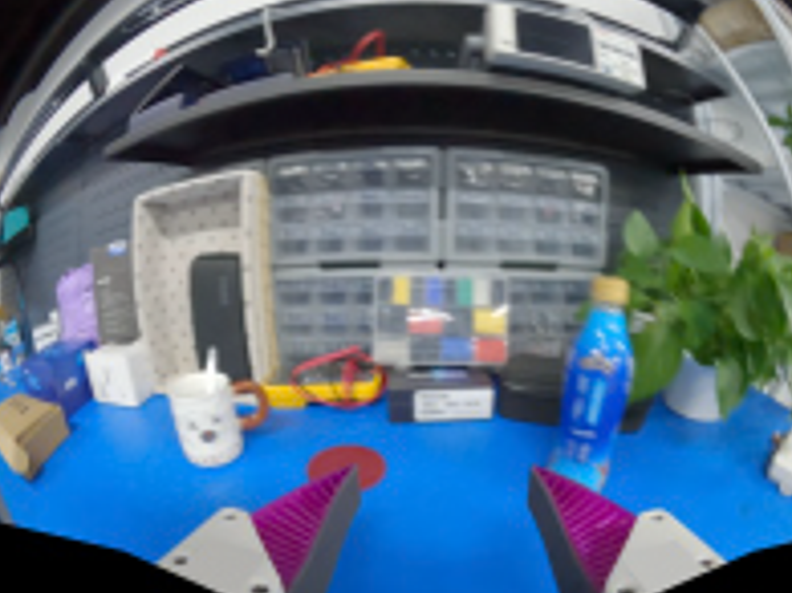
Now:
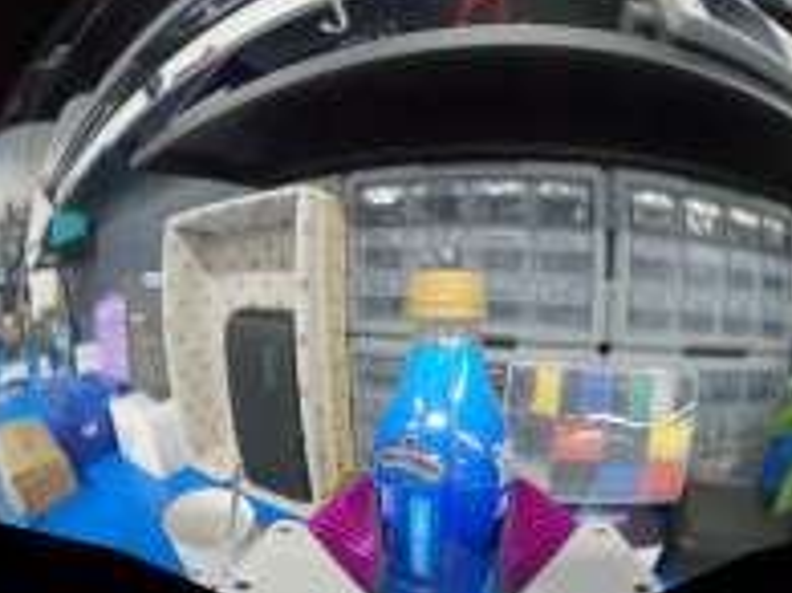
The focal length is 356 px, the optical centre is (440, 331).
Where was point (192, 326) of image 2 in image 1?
[154, 278]
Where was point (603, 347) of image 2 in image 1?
[439, 263]
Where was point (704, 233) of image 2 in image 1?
[516, 186]
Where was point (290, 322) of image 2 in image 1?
[237, 260]
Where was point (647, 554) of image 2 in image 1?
[483, 395]
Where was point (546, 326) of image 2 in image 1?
[400, 252]
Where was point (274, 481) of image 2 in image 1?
hidden
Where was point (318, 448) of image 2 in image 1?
[257, 344]
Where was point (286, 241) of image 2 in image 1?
[226, 207]
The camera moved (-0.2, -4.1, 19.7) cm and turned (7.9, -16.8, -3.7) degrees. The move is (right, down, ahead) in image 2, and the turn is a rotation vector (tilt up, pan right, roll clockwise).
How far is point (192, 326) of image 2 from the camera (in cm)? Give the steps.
Same point in image 1: (154, 278)
Lens distortion: too large to triangulate
Depth: about 40.2 cm
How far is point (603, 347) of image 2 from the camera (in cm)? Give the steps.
Same point in image 1: (439, 263)
Lens distortion: too large to triangulate
Depth: about 33.2 cm
